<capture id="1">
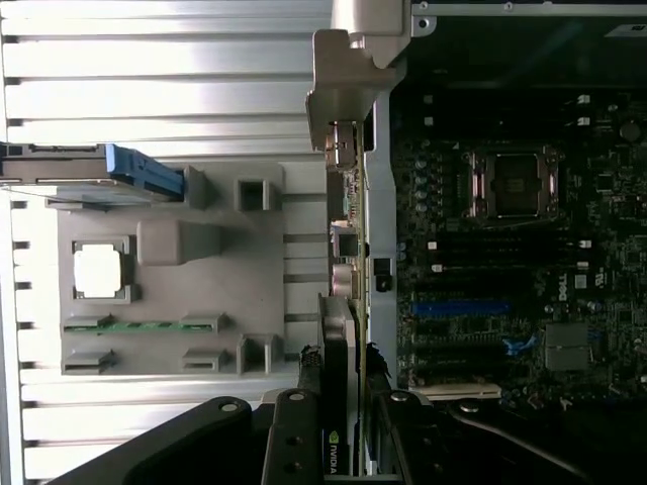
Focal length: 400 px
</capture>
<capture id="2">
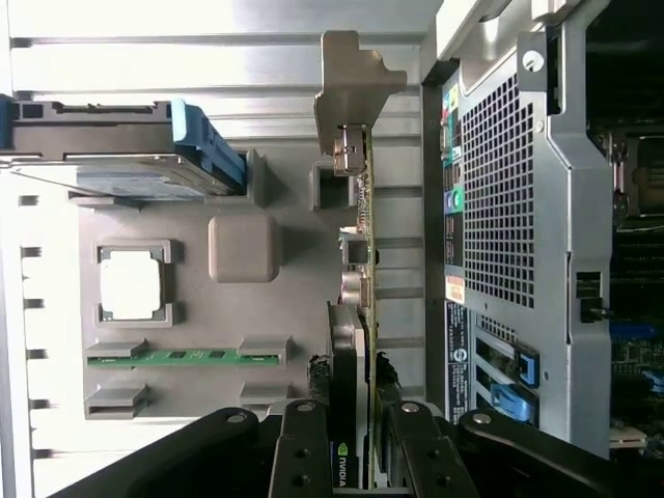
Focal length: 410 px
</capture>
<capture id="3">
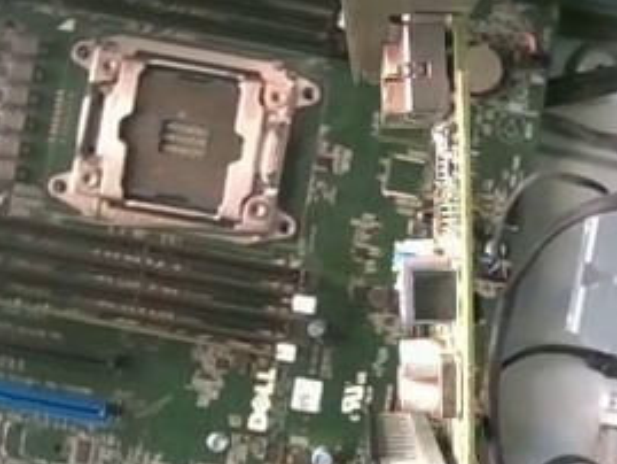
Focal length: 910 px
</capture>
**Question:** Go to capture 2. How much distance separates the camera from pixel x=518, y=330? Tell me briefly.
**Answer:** Pixel x=518, y=330 sits about 19.7 cm away.

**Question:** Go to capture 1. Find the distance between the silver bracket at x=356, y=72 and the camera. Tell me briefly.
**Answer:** The camera is 12.2 cm from the silver bracket at x=356, y=72.

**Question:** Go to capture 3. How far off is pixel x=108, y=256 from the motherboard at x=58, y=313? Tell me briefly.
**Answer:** About 3.6 cm apart.

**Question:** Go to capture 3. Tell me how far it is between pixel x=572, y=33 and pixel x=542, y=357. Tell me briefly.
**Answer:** I'd say 14.0 cm.

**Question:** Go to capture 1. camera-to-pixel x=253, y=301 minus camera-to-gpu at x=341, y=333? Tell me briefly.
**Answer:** I'd say 25.3 cm.

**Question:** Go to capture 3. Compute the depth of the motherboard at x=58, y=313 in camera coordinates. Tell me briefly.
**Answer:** 35.1 cm.

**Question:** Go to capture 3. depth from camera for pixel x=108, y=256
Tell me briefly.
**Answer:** Estimated at 37.7 cm.

